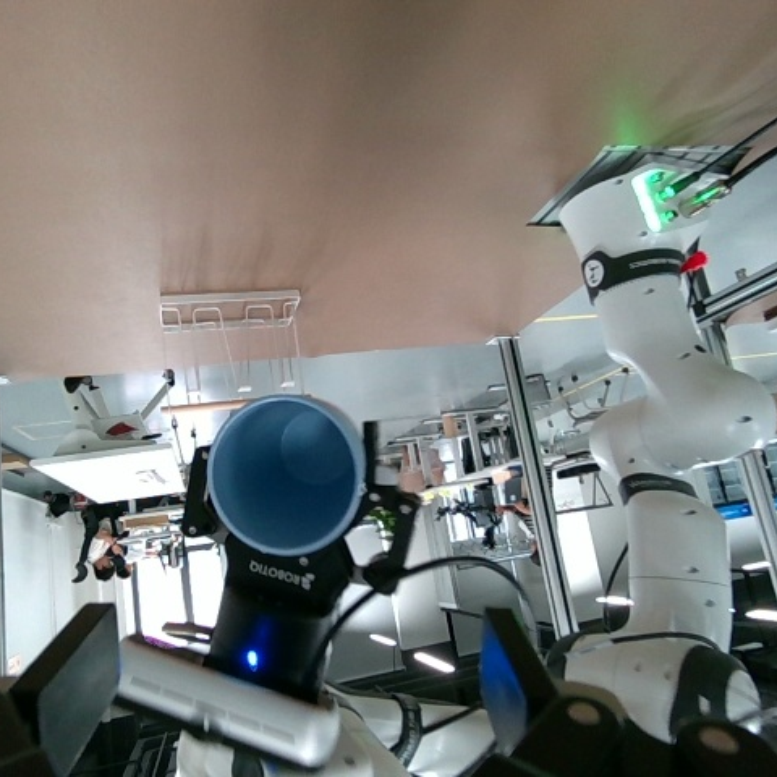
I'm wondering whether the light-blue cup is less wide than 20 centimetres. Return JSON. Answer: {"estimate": true}
